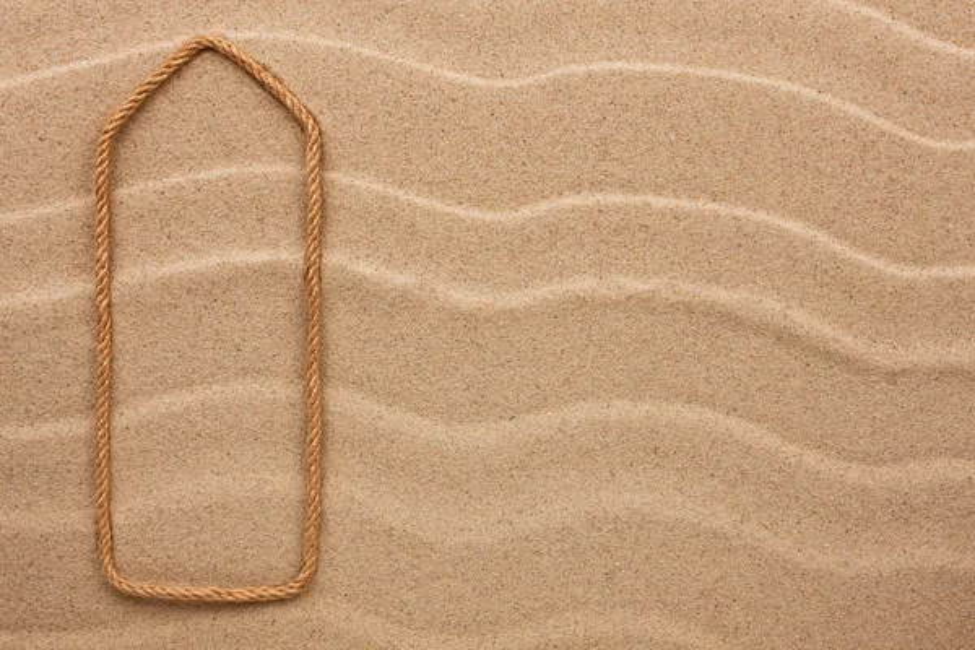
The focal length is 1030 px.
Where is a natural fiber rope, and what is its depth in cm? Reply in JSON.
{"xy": [309, 368], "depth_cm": 51.5}
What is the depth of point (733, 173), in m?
0.531
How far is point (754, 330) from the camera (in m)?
0.531
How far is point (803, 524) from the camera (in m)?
0.533
